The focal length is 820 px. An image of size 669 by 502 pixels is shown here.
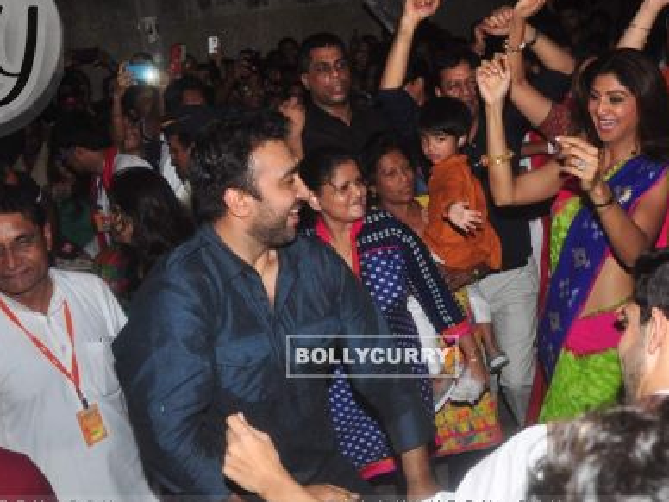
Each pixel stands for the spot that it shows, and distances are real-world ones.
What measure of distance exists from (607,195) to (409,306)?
1079 millimetres

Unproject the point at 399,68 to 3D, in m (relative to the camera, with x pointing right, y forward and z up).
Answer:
(0.37, 4.61, 1.04)

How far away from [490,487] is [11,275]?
6.55 feet

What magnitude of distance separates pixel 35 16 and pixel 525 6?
448 centimetres

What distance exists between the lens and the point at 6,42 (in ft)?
20.4

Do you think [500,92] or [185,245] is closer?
[185,245]

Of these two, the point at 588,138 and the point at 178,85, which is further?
the point at 178,85

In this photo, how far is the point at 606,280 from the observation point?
2.93 m

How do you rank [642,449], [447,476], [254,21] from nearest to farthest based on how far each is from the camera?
[642,449]
[447,476]
[254,21]

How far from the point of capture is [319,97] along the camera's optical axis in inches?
192

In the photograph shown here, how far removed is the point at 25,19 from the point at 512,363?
16.1 ft

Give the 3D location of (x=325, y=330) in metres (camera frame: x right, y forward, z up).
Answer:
(-0.03, 2.60, -0.25)

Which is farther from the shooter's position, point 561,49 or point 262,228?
point 561,49

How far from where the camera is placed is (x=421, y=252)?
3444mm

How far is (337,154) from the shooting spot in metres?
3.43

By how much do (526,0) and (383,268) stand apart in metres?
1.83

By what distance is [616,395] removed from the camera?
9.07 ft

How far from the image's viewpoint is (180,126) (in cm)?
480

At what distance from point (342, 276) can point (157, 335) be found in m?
0.66

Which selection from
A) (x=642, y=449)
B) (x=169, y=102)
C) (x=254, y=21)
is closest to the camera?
(x=642, y=449)

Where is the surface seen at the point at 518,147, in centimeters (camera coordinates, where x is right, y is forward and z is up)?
(104, 458, 59)

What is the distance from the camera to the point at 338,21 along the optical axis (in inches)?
477

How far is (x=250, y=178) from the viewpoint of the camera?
2510 mm
